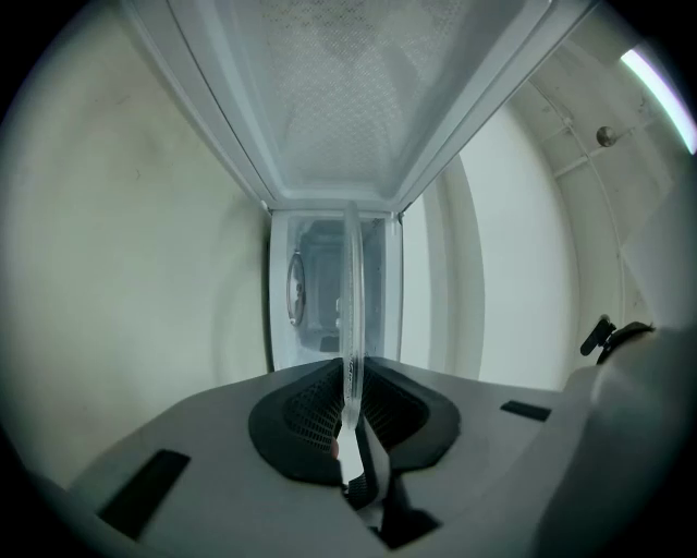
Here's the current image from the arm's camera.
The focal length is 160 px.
<question>How far away from the viewer does the spot at pixel (256, 353) sit, in centimeters?</question>
<answer>25.5 cm</answer>
<question>Judging from the image, how far is the spot at pixel (416, 192) from the spot at pixel (433, 141), in centimeters?</question>
<answer>9.2 cm</answer>
<question>What distance separates the spot at pixel (245, 218) from the camera, in centimeters?</question>
<answer>22.0 cm</answer>
<question>What's the camera's distance to the spot at pixel (433, 141), in centimeters?</question>
<answer>12.7 cm</answer>
